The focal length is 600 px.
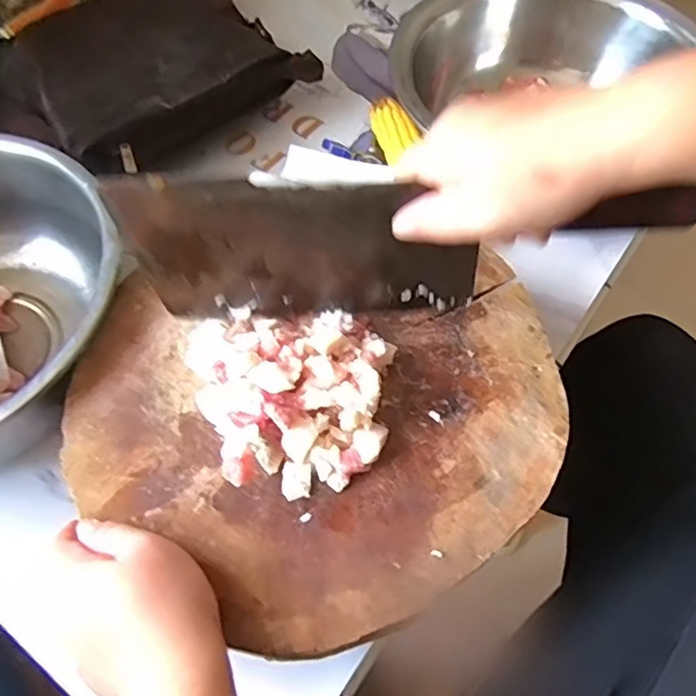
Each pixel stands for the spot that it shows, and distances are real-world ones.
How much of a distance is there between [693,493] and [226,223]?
16.17 inches

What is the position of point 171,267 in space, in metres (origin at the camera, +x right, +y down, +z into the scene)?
(-0.101, -0.047, 0.348)

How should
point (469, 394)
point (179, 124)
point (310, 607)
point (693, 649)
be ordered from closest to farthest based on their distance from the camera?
point (693, 649) → point (310, 607) → point (469, 394) → point (179, 124)

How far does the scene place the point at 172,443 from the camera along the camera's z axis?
0.371 m

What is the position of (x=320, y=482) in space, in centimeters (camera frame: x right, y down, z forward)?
(-1.5, 7.8, 35.0)

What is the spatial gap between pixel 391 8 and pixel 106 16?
1.128ft

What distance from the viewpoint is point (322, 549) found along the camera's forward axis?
33.5 cm

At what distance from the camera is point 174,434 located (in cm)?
37.4

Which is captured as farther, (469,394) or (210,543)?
(469,394)

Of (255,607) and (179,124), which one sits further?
(179,124)

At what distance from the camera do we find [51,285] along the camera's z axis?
1.762 ft

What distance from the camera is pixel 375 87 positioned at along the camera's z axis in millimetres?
666

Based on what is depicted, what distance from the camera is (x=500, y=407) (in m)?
0.374

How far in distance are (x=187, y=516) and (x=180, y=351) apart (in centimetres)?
10.9

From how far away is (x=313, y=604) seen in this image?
32.1 centimetres

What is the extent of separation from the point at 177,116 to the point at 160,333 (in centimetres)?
25.2

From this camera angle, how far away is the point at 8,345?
1.691ft

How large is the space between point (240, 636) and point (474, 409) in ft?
0.606

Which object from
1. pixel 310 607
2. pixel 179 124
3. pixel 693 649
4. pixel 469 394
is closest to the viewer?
pixel 693 649

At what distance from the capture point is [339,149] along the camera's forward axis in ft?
1.992

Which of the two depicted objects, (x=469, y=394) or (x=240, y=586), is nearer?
(x=240, y=586)

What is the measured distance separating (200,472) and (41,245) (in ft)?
0.954

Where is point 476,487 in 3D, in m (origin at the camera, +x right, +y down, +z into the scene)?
(0.076, 0.082, 0.350)
